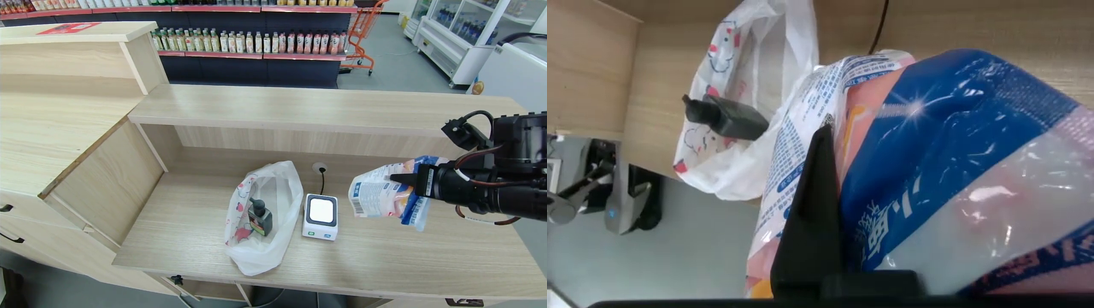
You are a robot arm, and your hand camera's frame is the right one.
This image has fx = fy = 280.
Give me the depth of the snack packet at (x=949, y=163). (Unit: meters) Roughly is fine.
0.06 m
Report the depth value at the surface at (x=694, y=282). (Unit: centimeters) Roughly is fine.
148 cm
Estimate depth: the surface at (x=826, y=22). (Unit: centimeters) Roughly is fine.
44 cm
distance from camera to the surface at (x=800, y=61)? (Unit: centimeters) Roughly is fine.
40 cm
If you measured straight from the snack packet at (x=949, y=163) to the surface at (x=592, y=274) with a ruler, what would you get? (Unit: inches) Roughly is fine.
102 in
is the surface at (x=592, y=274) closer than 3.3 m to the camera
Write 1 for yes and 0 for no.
1
